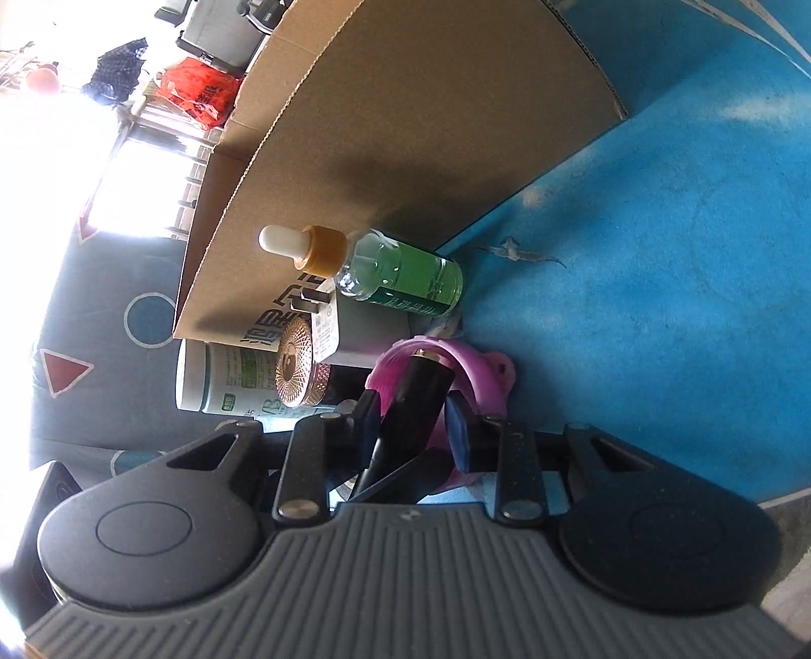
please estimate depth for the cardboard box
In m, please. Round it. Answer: 0.13 metres
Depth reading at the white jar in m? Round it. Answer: 0.24 metres
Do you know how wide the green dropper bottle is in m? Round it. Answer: 0.03 metres
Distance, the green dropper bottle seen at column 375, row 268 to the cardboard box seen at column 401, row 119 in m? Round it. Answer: 0.06 metres
